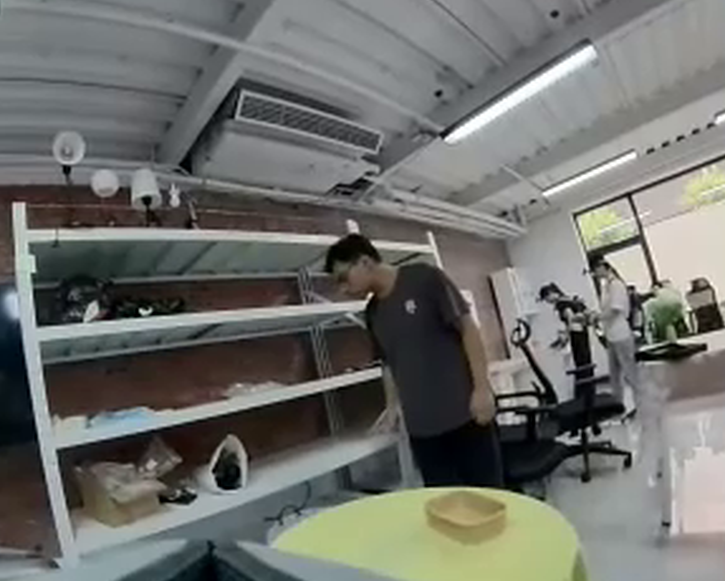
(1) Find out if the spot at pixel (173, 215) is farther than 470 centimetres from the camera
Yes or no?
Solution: No.
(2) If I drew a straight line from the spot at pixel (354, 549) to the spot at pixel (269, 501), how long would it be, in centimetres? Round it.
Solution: approx 186 centimetres
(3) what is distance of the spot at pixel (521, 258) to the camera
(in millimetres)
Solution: I'd say 6985 millimetres.
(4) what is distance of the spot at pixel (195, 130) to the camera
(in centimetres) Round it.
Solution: It's roughly 223 centimetres from the lens.
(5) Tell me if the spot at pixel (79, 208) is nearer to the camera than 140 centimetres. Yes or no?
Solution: No.
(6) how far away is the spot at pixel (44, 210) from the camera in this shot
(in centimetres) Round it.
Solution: Somewhere near 174 centimetres.
